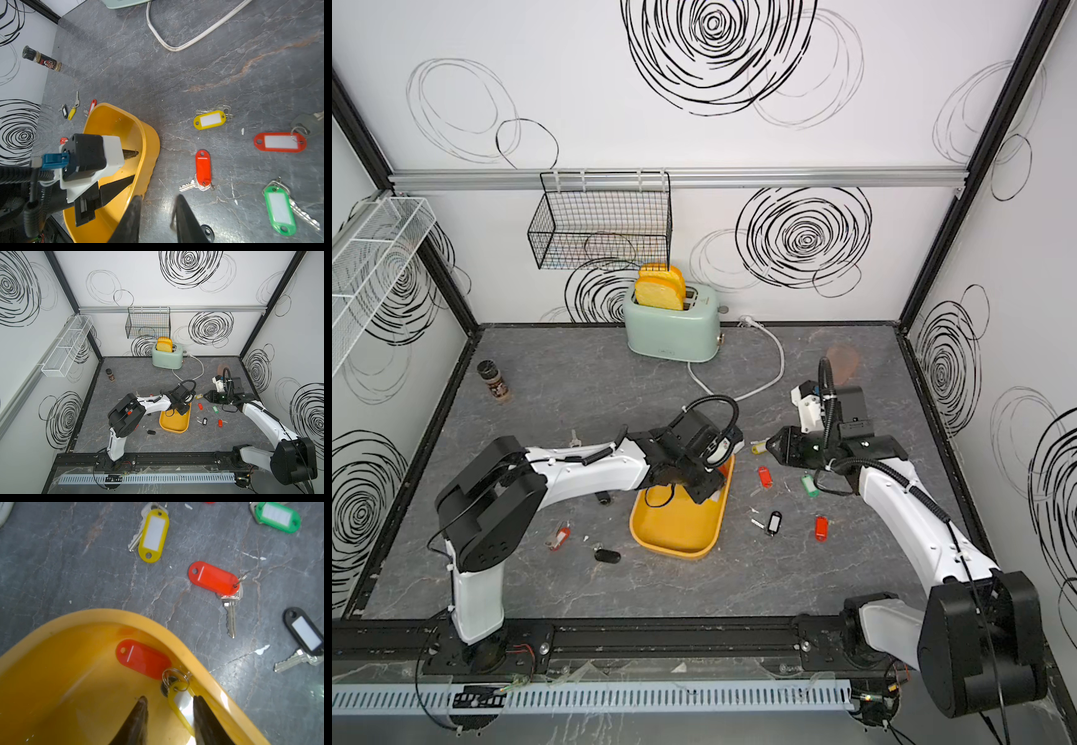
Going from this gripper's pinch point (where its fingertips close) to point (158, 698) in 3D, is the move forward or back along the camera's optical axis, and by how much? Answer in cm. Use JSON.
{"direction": "forward", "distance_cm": 2.2}

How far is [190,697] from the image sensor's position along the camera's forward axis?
0.370 feet

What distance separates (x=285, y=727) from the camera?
4.56 inches

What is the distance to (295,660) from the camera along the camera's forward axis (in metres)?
0.12

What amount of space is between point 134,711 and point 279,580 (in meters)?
0.17

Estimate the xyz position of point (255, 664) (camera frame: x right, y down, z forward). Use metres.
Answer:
(0.088, 0.036, 0.122)

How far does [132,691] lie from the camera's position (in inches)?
4.64

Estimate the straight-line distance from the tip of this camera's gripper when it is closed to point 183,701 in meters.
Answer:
0.02

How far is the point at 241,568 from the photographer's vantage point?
0.13 metres

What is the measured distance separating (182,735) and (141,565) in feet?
0.48

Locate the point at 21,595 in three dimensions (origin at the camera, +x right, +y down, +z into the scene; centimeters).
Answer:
(-12.6, -2.3, 13.1)

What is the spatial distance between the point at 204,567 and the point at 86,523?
120 mm

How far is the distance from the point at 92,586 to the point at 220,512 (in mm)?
145

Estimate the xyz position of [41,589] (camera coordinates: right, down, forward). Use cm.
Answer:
(-10.9, -2.9, 13.1)

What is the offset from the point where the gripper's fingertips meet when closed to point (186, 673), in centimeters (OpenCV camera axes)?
(1.4, -1.2, 1.7)

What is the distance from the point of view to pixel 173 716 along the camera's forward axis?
0.377 ft

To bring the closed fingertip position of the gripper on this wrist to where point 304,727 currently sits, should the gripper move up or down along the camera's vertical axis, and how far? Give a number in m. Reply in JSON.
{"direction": "down", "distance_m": 0.038}

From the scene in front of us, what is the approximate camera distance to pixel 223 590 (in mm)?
125

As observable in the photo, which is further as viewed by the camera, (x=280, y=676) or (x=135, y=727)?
(x=280, y=676)

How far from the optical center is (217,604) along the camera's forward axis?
0.13 meters

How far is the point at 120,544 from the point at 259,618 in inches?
5.91

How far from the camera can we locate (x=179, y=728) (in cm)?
11.4

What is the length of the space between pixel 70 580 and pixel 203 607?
12.6cm

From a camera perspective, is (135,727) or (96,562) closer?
(135,727)
